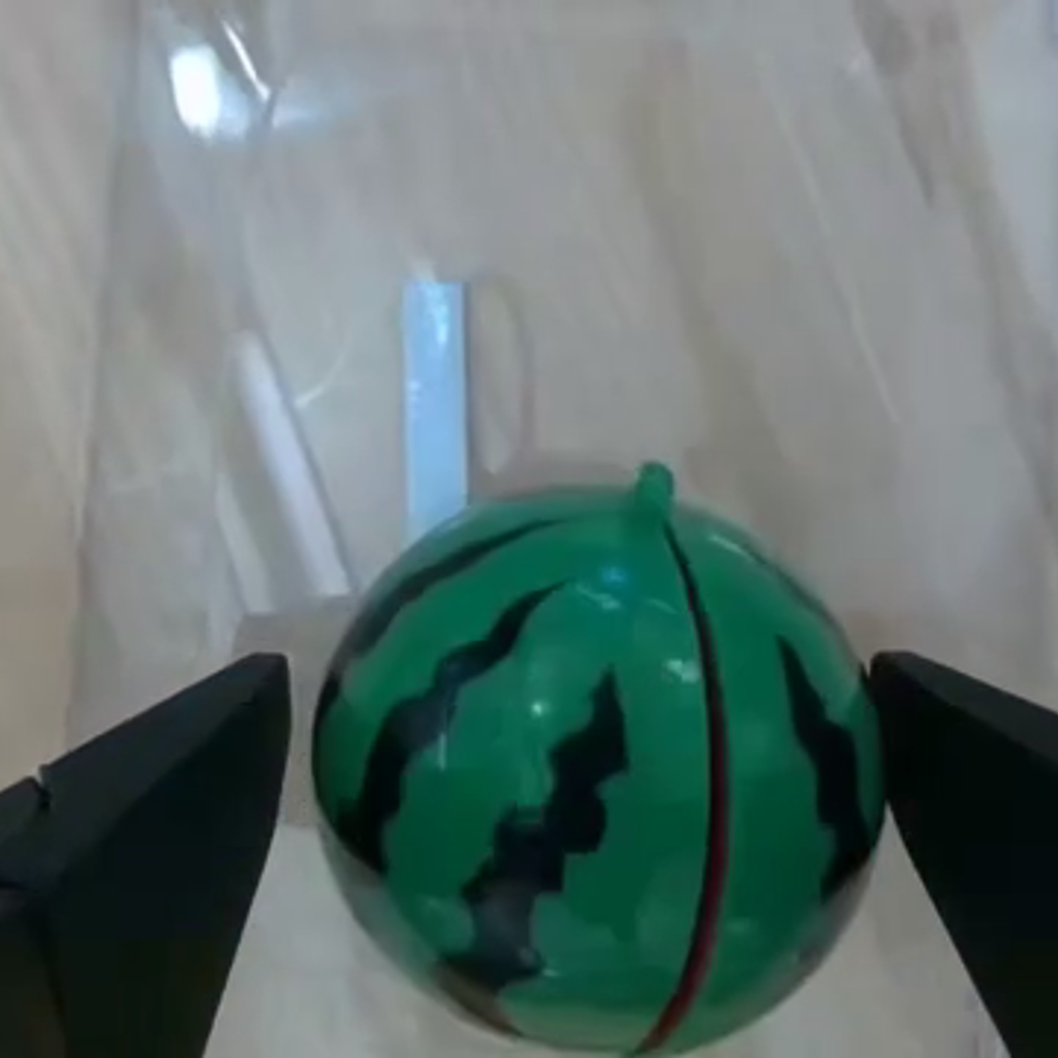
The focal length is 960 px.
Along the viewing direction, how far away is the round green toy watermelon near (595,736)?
8 cm.
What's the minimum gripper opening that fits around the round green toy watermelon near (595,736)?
6 cm.
